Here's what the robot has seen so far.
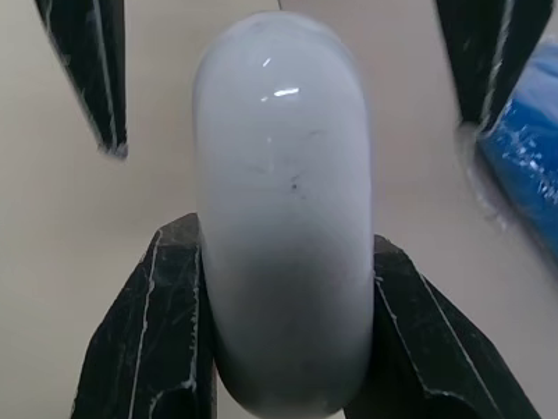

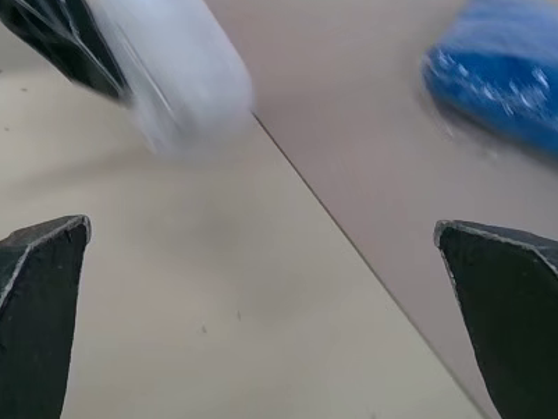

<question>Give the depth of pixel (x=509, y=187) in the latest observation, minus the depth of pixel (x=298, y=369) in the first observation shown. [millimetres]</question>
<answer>260 mm</answer>
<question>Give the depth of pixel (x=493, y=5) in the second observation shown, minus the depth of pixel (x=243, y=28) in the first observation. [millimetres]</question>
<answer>316 mm</answer>
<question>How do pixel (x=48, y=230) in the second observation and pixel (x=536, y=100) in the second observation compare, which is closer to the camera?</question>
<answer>pixel (x=48, y=230) in the second observation</answer>
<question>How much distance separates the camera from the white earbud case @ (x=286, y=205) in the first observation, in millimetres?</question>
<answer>approx. 61 mm</answer>
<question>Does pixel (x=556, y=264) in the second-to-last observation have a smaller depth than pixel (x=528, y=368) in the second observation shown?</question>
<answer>no</answer>
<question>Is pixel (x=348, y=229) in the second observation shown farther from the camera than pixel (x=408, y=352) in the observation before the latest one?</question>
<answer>yes</answer>
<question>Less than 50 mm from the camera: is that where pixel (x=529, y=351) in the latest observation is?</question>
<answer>no</answer>
